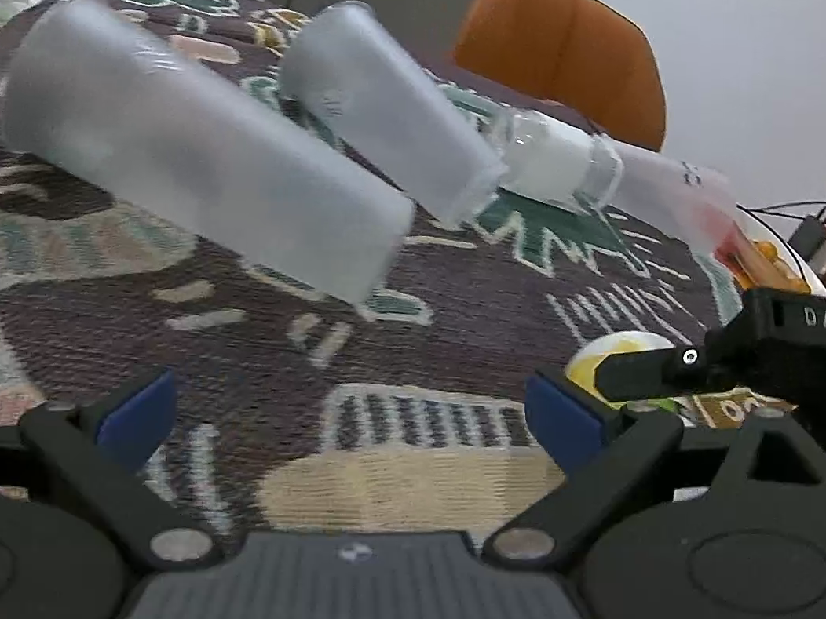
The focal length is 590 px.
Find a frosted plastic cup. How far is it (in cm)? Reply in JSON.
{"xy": [99, 98], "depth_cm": 22.2}
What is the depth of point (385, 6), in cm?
173.2
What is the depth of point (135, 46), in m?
0.228
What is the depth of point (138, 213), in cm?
25.4
